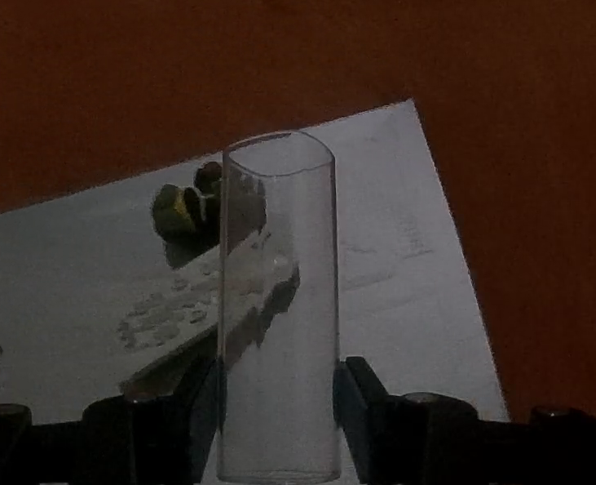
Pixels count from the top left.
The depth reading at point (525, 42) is 450 mm.
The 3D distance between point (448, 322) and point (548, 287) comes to 70 mm.
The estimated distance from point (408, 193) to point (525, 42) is 178 mm.
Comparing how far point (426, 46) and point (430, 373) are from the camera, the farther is point (426, 46).
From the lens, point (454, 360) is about 339 mm away.
